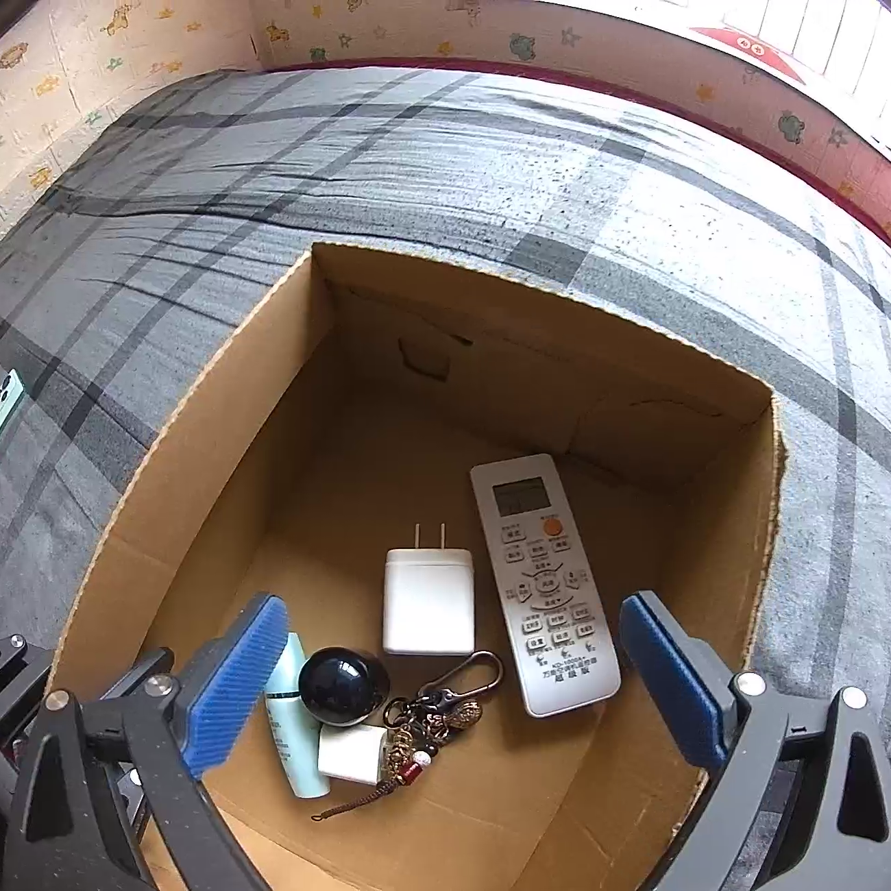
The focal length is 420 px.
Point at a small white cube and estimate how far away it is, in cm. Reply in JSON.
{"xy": [352, 754], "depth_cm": 15.6}
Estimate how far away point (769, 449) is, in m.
0.125
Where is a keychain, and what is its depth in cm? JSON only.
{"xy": [445, 713], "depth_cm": 17.9}
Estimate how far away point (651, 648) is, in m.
0.090
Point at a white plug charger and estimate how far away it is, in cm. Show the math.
Position in the image: (429, 604)
Edge pixels: (428, 548), (428, 656)
Size in the image = 656 - 548 = 108 px
Real size ≈ 5.0 cm
Depth = focal length · real size / size in the image = 420 · 5.0 / 108 = 19.4 cm
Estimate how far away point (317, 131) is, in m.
0.440
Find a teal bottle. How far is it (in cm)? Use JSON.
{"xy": [290, 727], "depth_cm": 16.1}
